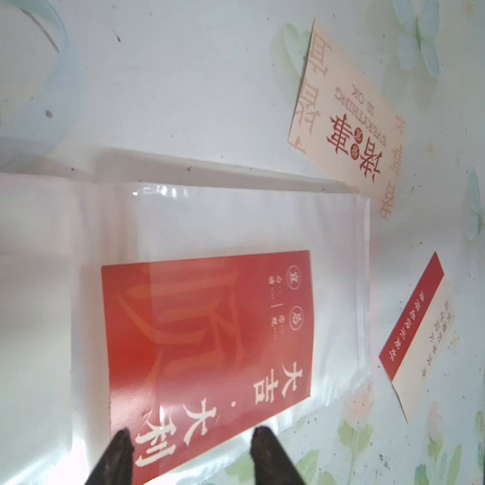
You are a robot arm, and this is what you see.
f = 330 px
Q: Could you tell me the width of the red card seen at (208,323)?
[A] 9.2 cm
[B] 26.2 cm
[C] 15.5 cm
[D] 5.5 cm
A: [A] 9.2 cm
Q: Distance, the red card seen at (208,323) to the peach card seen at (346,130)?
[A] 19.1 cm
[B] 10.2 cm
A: [A] 19.1 cm
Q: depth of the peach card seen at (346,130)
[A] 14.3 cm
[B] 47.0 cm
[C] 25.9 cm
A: [C] 25.9 cm
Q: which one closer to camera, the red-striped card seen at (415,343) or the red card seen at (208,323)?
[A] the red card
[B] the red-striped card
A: [A] the red card
